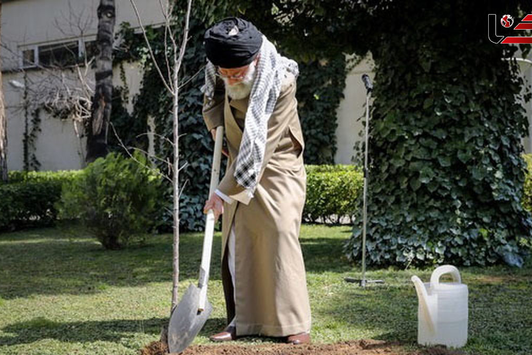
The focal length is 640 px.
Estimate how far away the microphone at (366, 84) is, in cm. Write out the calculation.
Opposite edges: (364, 73), (370, 91)
Physical size across the line of sight ≈ 17.5 cm
Apparent size = √((370 - 364)² + (91 - 73)²) = 19 px
Depth = focal length · physical size / apparent size = 640 · 17.5 / 19 = 589.5 cm
